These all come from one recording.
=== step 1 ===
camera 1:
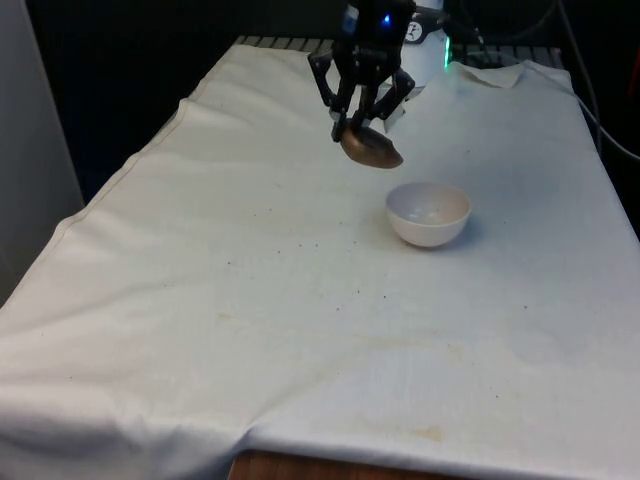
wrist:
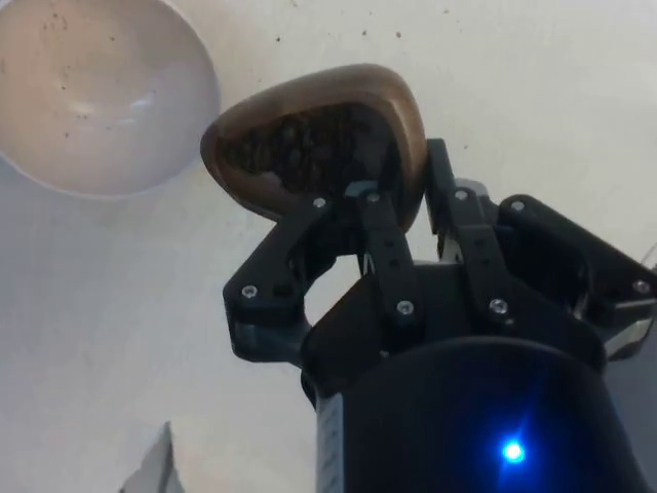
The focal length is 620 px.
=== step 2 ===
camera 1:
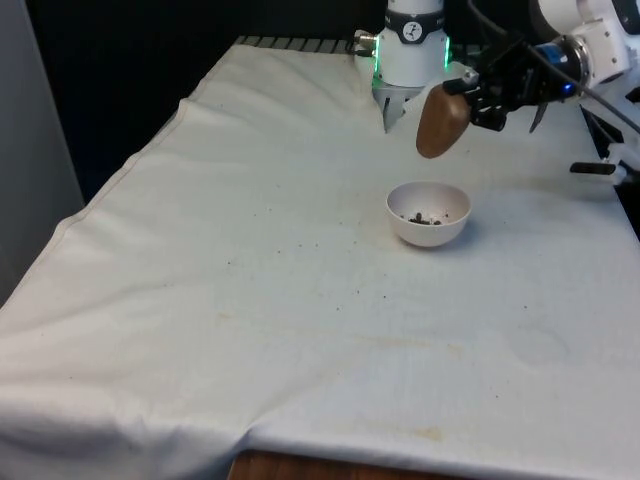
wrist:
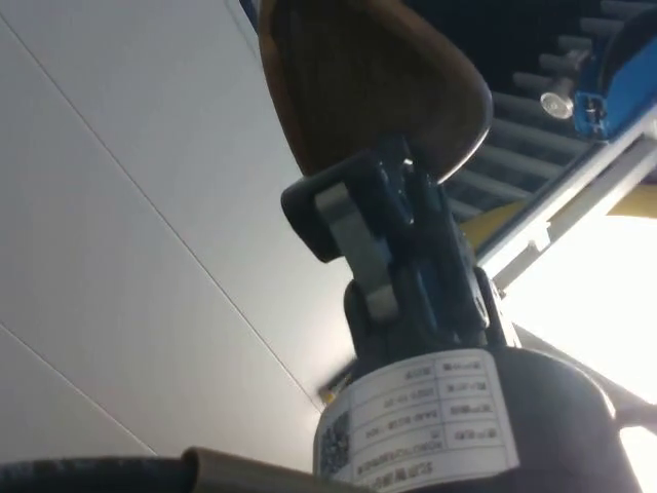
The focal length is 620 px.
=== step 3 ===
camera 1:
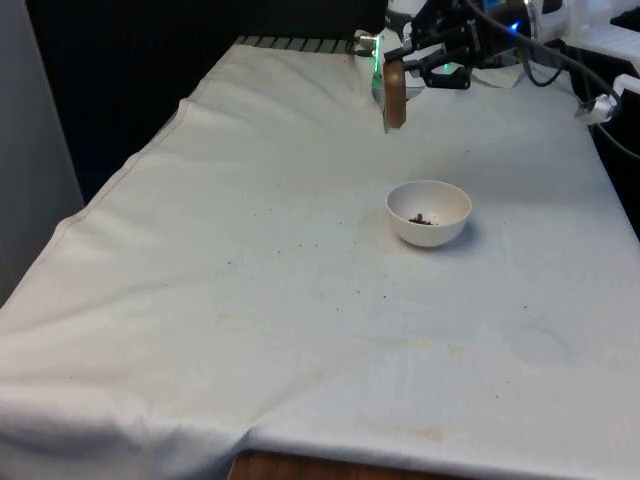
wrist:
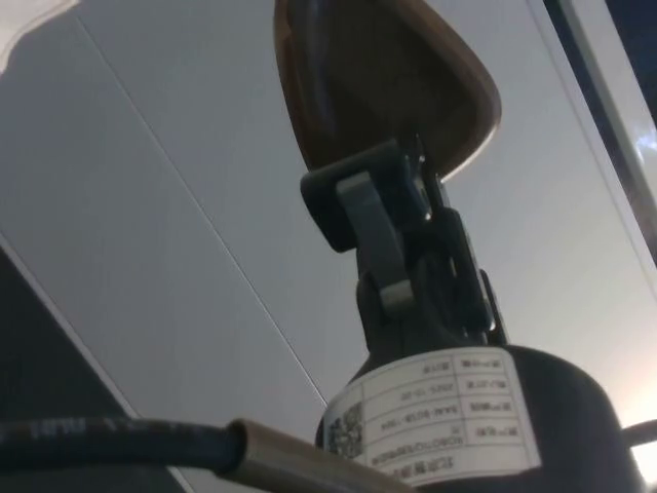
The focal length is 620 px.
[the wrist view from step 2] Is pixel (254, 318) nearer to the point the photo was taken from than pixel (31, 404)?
no
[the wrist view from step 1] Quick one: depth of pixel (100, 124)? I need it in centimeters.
I'd estimate 37.6 cm.
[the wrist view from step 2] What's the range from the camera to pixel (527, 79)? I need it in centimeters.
Estimated at 262.0 cm.
